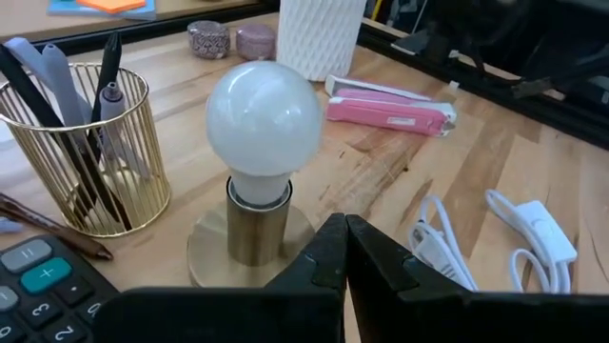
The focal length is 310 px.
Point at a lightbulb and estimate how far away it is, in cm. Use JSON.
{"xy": [265, 113], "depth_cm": 14.0}
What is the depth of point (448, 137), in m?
0.42
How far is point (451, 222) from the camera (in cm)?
30.3
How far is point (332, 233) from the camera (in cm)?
8.6
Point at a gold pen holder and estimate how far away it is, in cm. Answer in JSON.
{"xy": [110, 193], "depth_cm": 20.8}
